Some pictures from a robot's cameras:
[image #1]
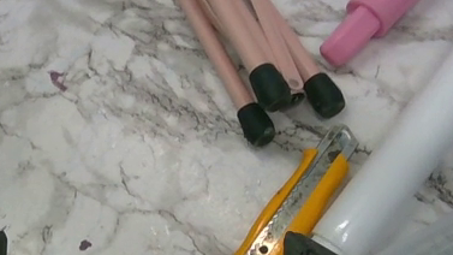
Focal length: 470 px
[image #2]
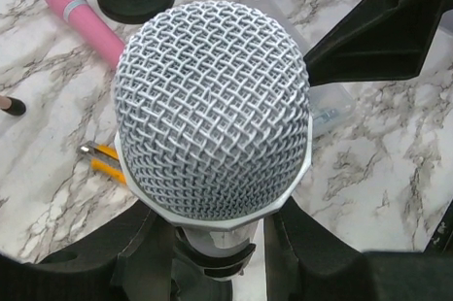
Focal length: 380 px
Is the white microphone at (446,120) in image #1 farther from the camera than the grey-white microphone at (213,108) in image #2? yep
